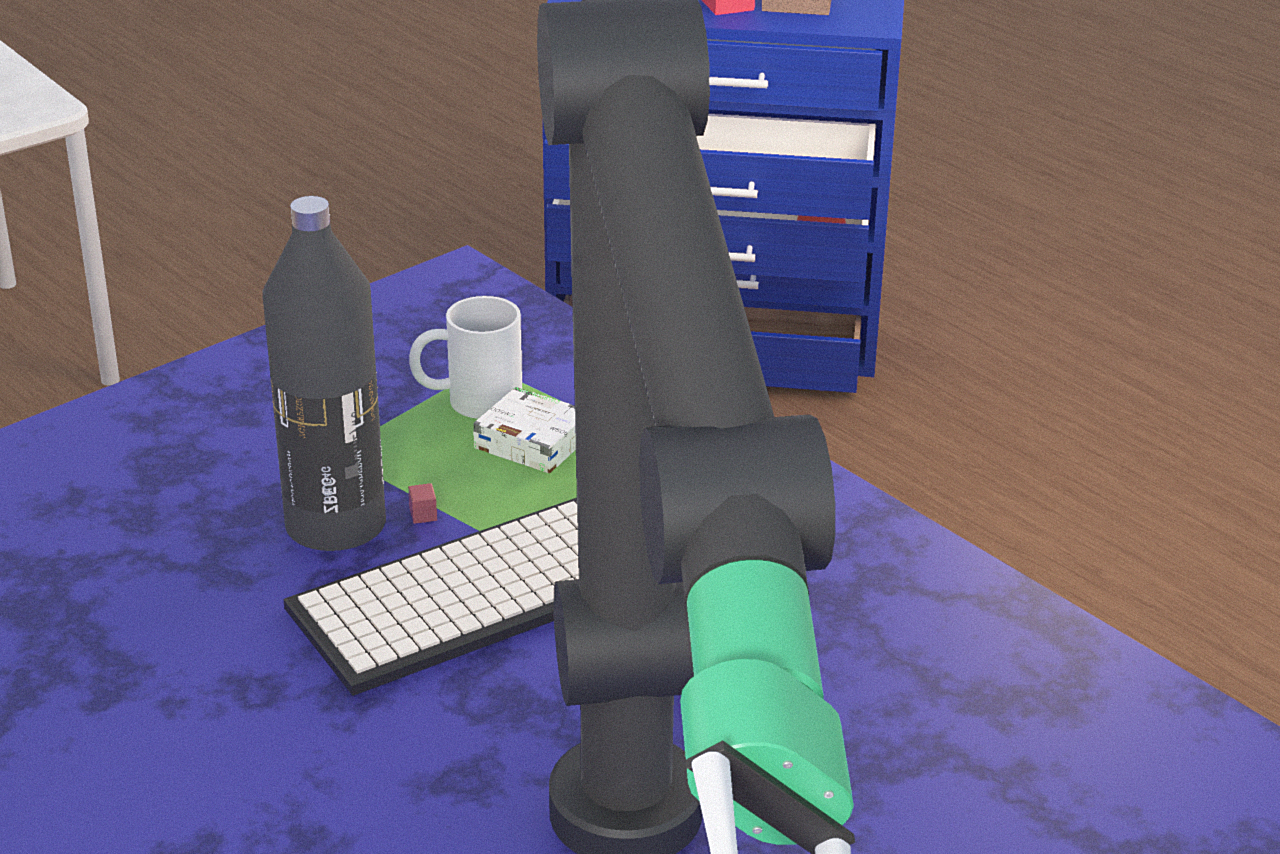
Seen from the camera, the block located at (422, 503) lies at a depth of 191 cm.
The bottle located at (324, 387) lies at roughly 180 cm from the camera.
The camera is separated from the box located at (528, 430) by 199 cm.
